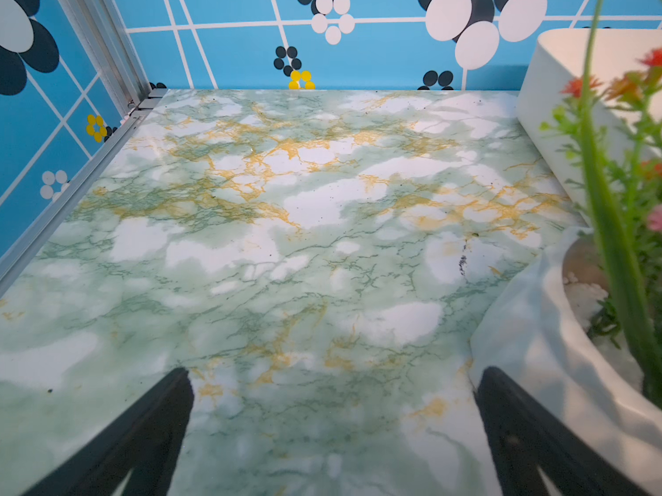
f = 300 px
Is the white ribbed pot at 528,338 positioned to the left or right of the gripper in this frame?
Right.
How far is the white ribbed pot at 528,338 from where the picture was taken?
Roughly 0.122m.
